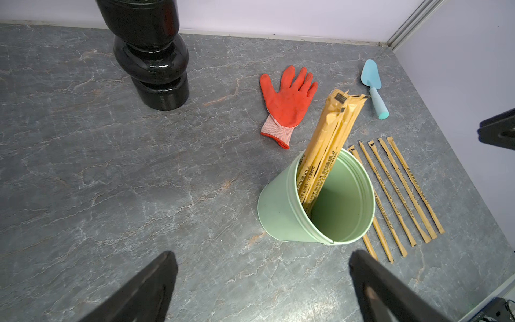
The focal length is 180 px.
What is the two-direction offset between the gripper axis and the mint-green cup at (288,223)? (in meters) 0.034 m right / 0.073 m down
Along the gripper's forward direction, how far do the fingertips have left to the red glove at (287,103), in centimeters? approximately 36.8 cm
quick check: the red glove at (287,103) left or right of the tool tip right
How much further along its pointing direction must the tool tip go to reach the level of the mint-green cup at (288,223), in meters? approximately 0.097 m
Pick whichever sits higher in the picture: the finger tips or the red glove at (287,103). the red glove at (287,103)
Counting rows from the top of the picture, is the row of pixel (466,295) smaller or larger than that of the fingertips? larger
